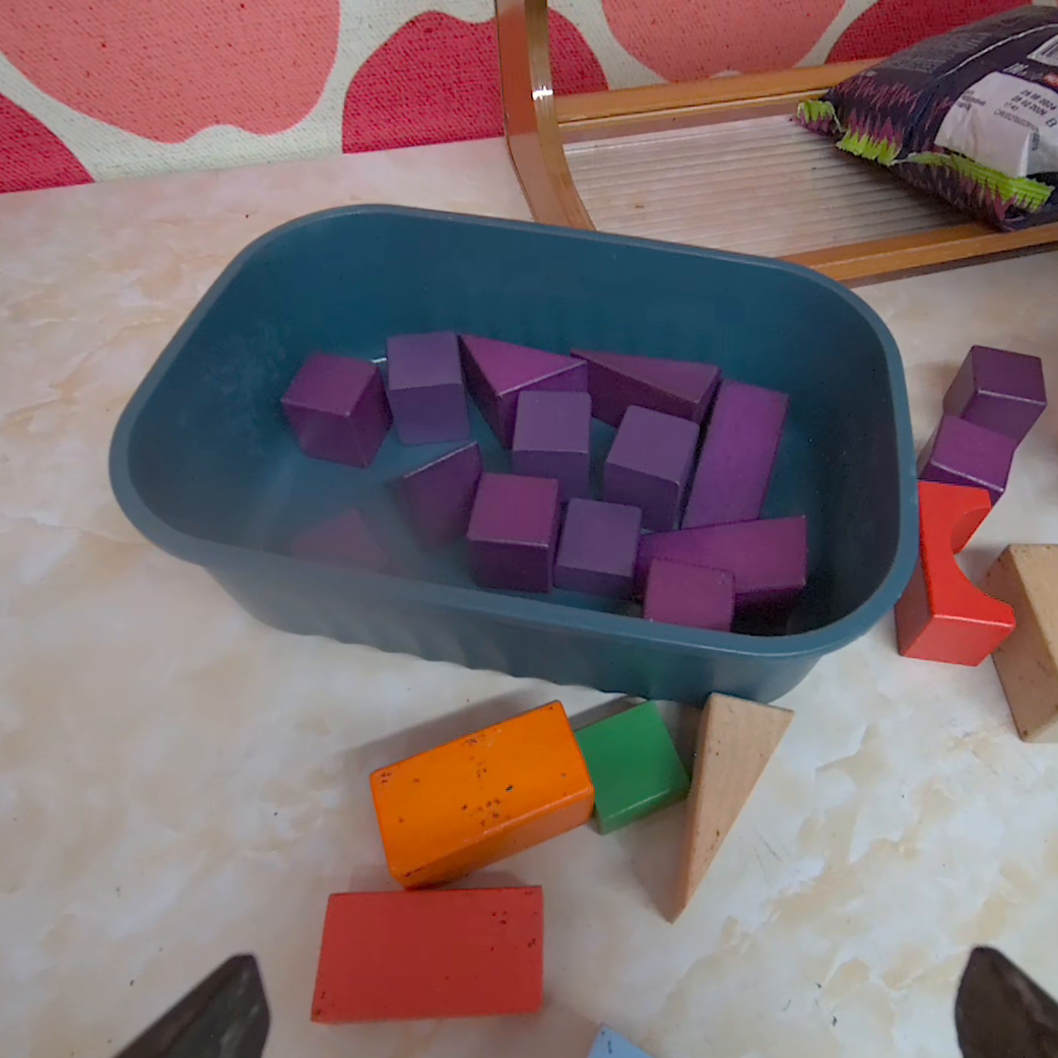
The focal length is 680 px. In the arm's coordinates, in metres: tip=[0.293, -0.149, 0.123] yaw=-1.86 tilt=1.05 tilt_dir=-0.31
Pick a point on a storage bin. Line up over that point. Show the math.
Storage bin: pixel (146, 456)
Spot straight below the gripper: (589, 1027)
Offset right in the image ≈ -0.138 m
Offset up in the image ≈ 0.138 m
Image right, in the arm's axes = (cos(yaw), sin(yaw)) = (cos(-1.86), sin(-1.86)) = (-0.285, -0.958)
Image up, in the arm's axes = (-sin(yaw), cos(yaw)) = (0.958, -0.285)
Move = offset right × image right + offset up × image up = -0.138 × (-0.285, -0.958) + 0.138 × (0.958, -0.285) = (0.172, 0.093) m
Goal = tip + move = (0.293, -0.149) + (0.172, 0.093) = (0.465, -0.056) m
Distance to move = √(0.172² + 0.093²) = 0.196 m
Lined up to begin with (within 0.02 m)? 0.196 ≥ 0.02, so no
